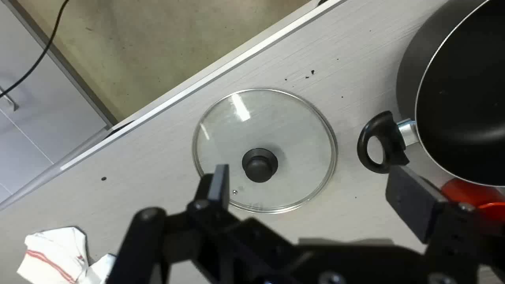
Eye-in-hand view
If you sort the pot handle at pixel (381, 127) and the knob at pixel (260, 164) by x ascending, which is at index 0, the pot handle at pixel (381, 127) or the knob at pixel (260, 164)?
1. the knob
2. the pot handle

1

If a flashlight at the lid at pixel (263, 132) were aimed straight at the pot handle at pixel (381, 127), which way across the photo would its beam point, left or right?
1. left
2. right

2

